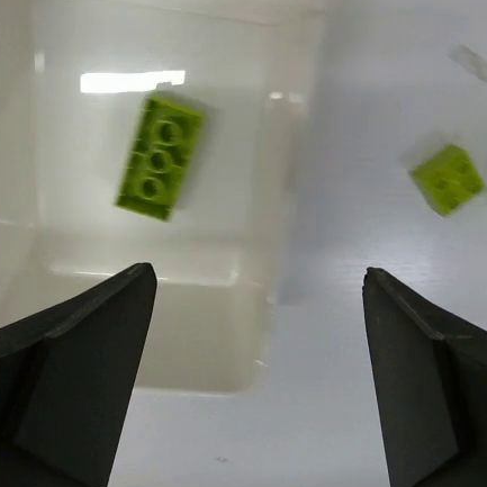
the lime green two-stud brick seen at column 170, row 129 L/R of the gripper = left
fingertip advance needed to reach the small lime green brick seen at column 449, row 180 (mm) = 110
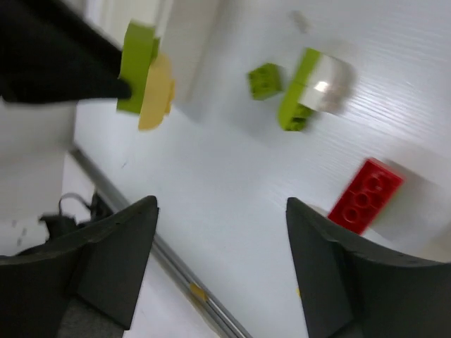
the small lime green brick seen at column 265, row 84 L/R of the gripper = right
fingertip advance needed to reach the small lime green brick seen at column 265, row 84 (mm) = 183
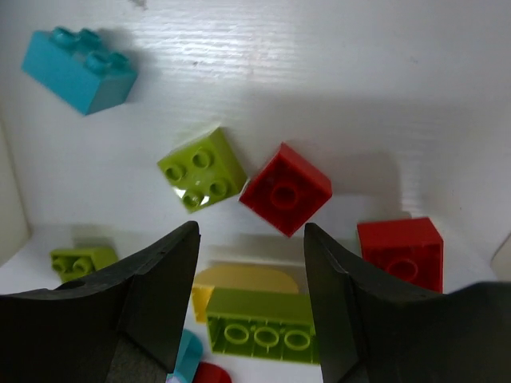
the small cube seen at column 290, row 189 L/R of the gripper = right
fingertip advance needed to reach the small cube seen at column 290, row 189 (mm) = 14
